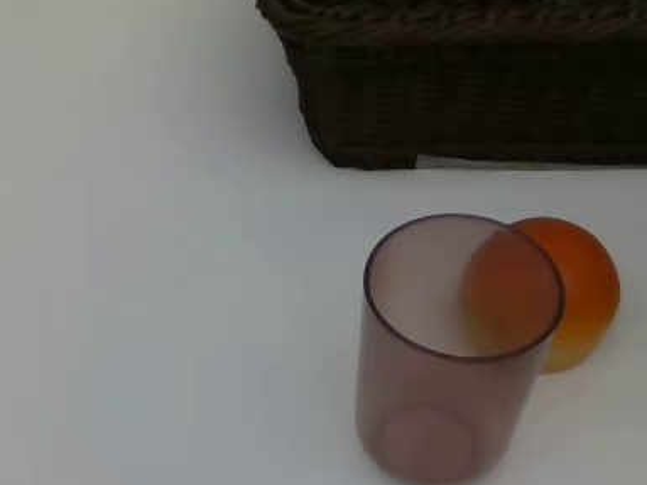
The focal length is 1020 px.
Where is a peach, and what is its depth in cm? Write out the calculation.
Location: (578, 286)
Edges: (560, 220), (588, 354)
Apparent span = sqrt((588 - 560)^2 + (354 - 220)^2) = 137 px
True span ≈ 6.0 cm
Depth = focal length * true span / apparent span = 1020 * 6.0 / 137 = 44.7 cm
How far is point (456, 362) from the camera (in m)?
0.342
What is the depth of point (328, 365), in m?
0.466
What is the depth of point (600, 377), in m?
0.460
